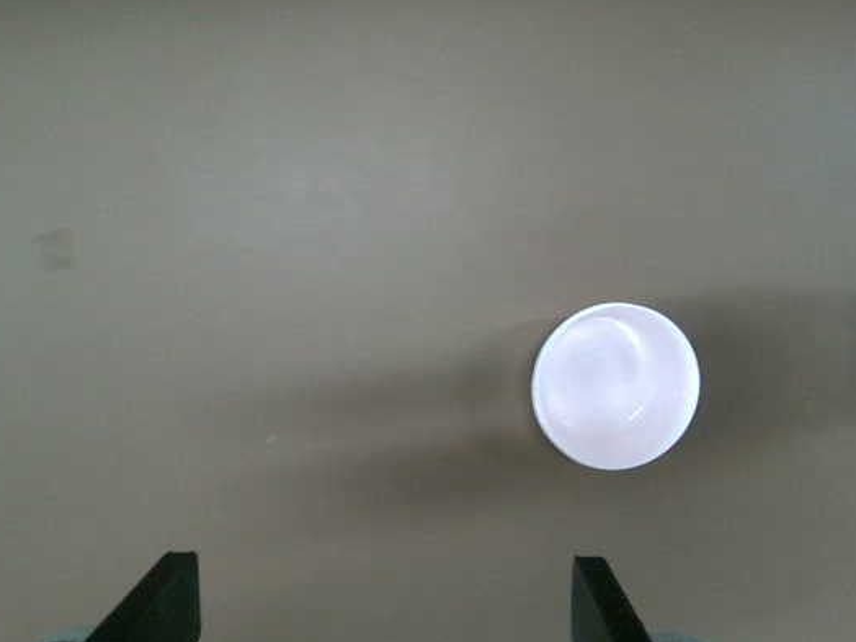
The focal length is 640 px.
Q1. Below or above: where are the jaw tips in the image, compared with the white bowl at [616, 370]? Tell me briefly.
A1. The jaw tips appear below the white bowl at [616, 370] in the image.

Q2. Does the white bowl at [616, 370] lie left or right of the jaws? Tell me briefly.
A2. Right, no doubt.

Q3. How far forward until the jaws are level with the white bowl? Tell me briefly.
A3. 32.6 centimetres in the pointing direction.

